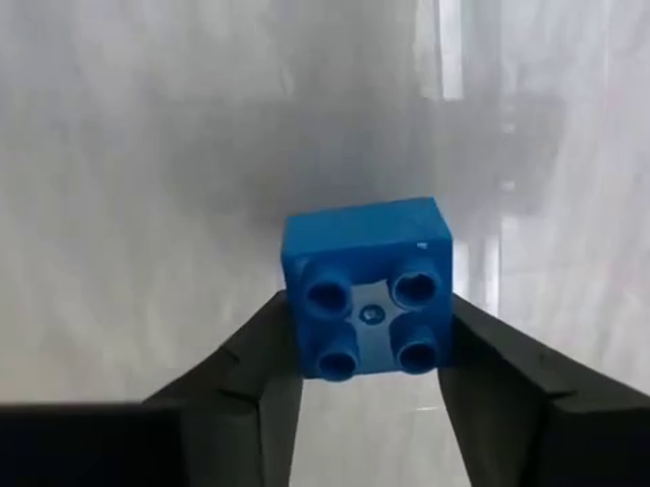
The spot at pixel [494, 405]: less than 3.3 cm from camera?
No.
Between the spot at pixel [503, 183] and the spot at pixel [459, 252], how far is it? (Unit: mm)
21
